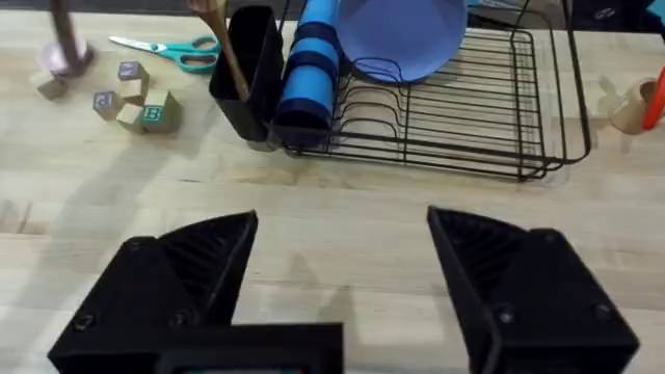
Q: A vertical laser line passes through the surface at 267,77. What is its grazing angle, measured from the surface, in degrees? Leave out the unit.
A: 5
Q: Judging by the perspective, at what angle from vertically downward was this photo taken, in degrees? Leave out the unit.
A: 24
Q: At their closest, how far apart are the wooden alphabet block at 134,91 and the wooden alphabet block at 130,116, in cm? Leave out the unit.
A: 1.0
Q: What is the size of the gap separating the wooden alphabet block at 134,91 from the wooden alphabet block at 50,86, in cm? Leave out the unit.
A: 10.3
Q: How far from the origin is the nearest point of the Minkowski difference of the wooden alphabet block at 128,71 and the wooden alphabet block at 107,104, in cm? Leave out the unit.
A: 2.8
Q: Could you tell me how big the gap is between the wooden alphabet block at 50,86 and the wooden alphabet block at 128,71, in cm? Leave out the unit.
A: 9.3
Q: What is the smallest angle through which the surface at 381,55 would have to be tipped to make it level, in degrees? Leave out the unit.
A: 58
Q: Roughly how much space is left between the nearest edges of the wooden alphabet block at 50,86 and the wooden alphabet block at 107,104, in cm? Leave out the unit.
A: 7.7
